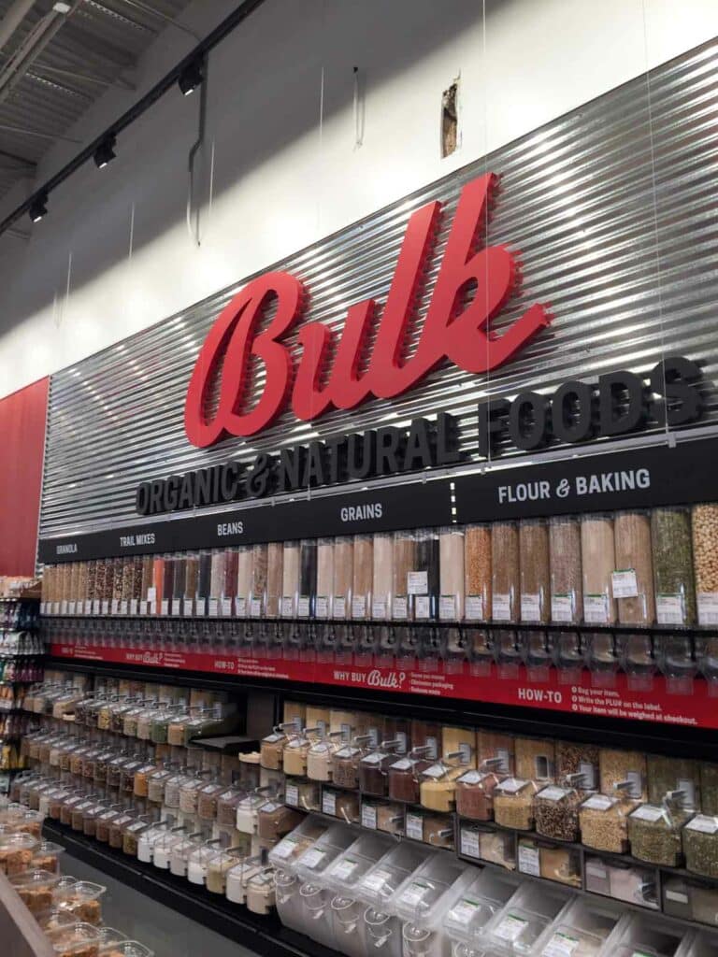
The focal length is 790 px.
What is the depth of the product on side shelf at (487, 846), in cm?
262.7
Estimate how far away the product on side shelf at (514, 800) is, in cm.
251.6
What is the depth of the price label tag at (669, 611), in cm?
221.1
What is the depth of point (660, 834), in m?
2.17
